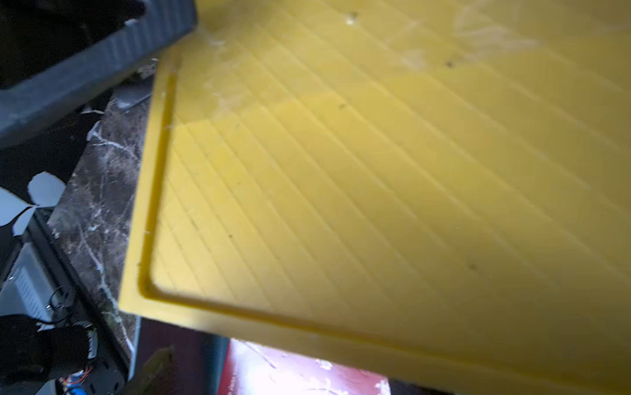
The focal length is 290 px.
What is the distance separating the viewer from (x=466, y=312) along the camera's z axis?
80mm

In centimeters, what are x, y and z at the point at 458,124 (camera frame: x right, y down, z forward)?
(3.7, -1.8, 8.4)

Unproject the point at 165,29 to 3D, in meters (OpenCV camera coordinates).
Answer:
(-0.045, -0.047, 0.082)

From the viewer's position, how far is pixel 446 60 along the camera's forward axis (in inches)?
3.41

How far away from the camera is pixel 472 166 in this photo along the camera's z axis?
82 millimetres

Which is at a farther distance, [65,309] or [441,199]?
[65,309]

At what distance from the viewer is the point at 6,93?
70 mm

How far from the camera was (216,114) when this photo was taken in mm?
103

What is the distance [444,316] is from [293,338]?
1.62 inches

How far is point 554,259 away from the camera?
75mm

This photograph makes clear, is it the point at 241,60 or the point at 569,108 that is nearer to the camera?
the point at 569,108

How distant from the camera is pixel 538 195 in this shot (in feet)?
0.254

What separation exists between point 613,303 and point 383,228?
0.160ft

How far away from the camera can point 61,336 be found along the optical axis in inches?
14.12

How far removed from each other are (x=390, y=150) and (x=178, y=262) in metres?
0.082

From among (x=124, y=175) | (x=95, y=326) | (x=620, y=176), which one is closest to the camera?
(x=620, y=176)

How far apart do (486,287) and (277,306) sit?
5.7 cm

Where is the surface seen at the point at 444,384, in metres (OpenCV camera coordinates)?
(0.030, 0.042, 0.076)

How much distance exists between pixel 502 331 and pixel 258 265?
0.219 feet

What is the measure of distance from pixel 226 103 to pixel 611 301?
113 mm

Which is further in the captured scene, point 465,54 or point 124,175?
point 124,175

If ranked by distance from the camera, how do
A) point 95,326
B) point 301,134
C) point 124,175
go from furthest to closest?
point 124,175, point 95,326, point 301,134

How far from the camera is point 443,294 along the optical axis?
0.269ft
